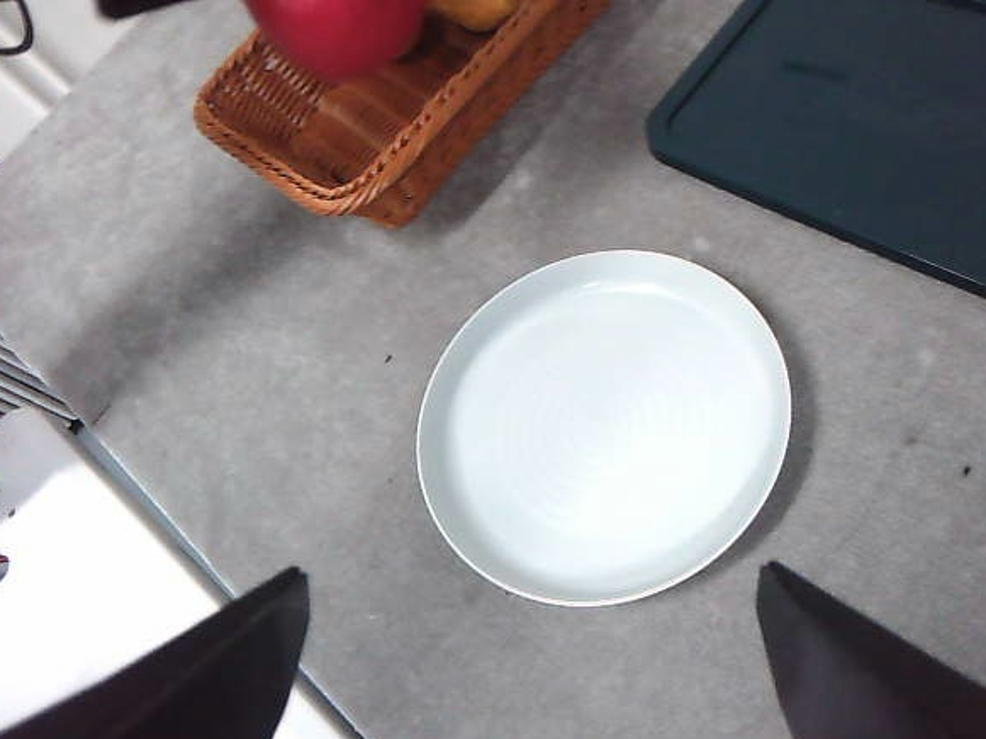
- How far laterally do the gripper fingers have to travel to be aligned with the empty white plate located at <605, 427> in centimetres? Roughly is fine. Return JSON. Use signs: + is right.
- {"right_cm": 4}
- For the fingers to point straight at the dark tray located at <893, 129>, how much horizontal and vertical travel is needed in centimetres? Roughly is fine. Return JSON. Use signs: + is right and up.
- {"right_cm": 18, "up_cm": 6}
- How far does the hand need to go straight ahead to be even with the dark tray located at <893, 129> in centimetres? Roughly is fine. Return JSON.
- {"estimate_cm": 31}
- Which way, up or down in the wrist camera picture, should the jaws move so they point straight at the tomato located at <338, 29>? Return JSON.
- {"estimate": "up"}
